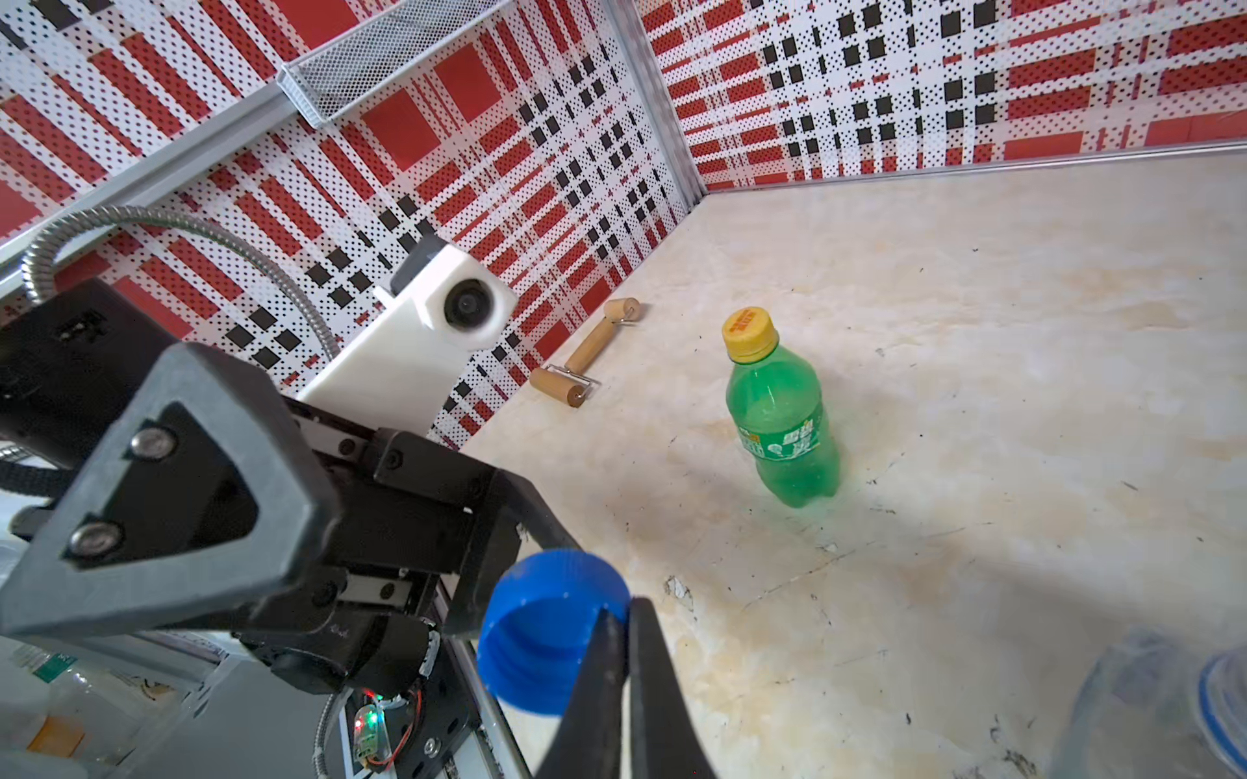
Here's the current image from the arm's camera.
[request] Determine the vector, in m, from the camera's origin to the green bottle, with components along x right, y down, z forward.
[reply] (0.092, 0.001, 0.277)
